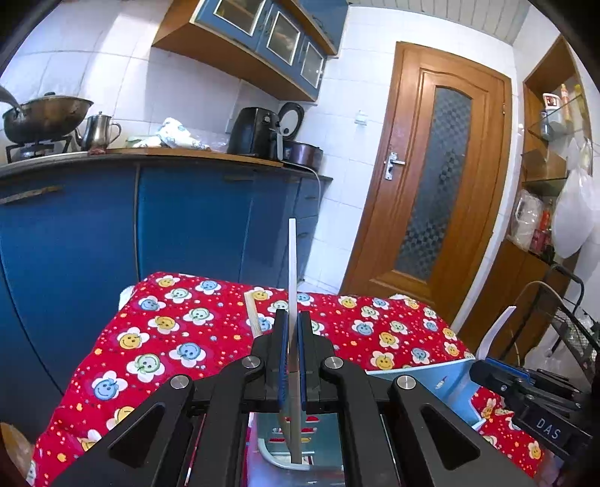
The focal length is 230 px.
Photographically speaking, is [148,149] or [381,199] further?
[381,199]

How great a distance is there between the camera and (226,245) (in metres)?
0.828

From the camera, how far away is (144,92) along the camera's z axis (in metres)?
0.652

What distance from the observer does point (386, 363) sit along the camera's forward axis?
10.72 inches

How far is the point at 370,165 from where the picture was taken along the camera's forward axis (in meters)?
1.333

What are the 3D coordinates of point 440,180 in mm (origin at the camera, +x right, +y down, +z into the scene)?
(876, -462, 1146)

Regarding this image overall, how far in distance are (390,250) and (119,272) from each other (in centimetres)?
140.1

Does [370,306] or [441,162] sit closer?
[370,306]

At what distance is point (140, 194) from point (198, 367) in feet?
1.465

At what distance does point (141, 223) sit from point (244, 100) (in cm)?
111.7

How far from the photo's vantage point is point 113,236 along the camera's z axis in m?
0.418

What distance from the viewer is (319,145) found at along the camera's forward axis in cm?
144.0

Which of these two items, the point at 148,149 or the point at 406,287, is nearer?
the point at 148,149

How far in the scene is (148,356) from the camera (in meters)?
0.200

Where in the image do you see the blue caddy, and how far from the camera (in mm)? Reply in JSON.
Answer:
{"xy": [443, 382], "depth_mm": 150}

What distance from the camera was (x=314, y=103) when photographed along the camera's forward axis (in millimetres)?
1366

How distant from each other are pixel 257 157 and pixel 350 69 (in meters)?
0.996

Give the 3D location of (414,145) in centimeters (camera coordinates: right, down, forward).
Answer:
(72.1, -67.4, 115.2)
